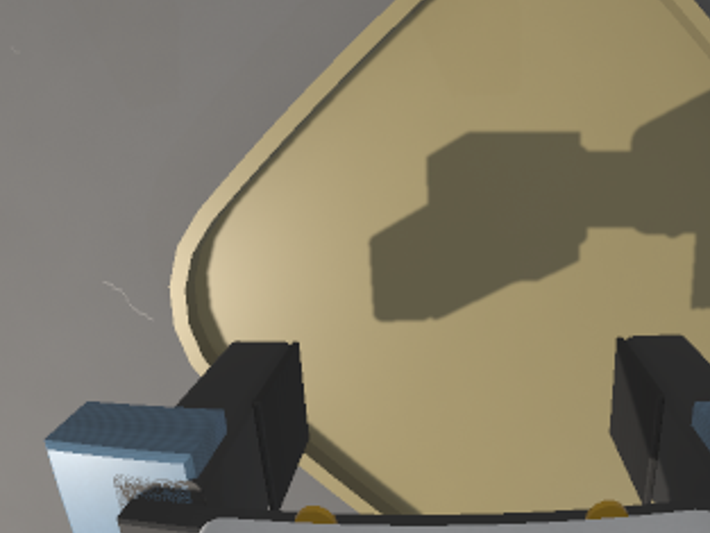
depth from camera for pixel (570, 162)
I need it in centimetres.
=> It's roughly 15.0 centimetres from the lens.
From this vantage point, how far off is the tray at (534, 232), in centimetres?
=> Estimated at 15.6 centimetres.
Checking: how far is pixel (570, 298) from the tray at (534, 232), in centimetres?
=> Roughly 2.0 centimetres.
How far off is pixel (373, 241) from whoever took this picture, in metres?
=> 0.162 metres or so.
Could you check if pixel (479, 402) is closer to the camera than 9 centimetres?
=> no
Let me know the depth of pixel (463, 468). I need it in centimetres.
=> 17.5 centimetres, roughly.
